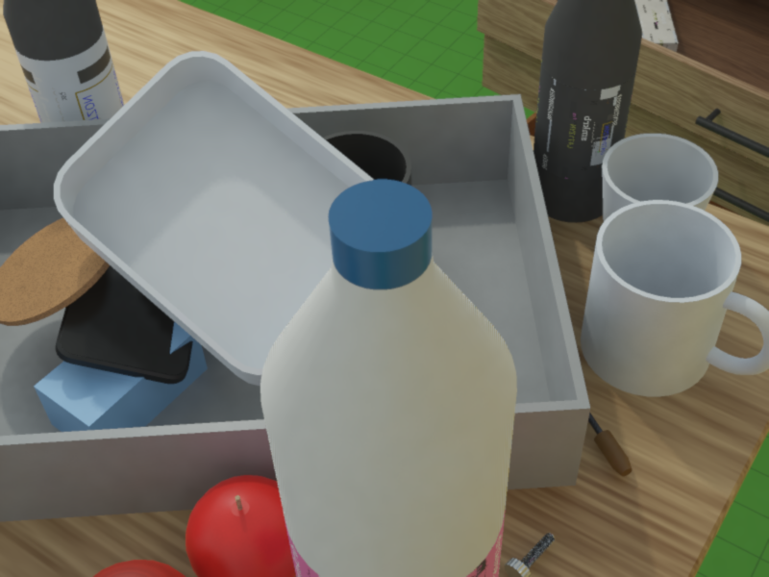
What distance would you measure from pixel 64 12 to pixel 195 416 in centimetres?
27.2

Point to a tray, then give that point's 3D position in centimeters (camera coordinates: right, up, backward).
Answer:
(210, 205), at (-10.2, 4.9, -61.6)

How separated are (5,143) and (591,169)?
396mm

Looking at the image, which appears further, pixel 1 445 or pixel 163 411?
pixel 163 411

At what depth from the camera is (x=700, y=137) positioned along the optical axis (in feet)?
4.439

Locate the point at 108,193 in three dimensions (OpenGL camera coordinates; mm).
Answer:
(-161, 55, -615)

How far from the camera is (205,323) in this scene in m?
0.597

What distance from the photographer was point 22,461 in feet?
1.807

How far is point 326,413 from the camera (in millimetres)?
330

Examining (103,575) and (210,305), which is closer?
(103,575)

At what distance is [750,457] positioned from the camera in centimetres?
60.7

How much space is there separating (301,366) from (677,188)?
1.409 feet

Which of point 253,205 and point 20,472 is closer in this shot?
point 20,472

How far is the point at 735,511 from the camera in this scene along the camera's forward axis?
4.425 feet

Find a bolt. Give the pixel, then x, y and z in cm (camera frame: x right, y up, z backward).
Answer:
(530, 558), at (7.7, -14.3, -55.9)

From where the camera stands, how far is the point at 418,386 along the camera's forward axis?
0.322 metres

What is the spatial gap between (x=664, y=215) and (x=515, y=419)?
0.563 feet

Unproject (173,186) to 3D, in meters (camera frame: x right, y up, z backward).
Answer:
(-0.124, 0.060, -0.618)

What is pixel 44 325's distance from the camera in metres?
0.687
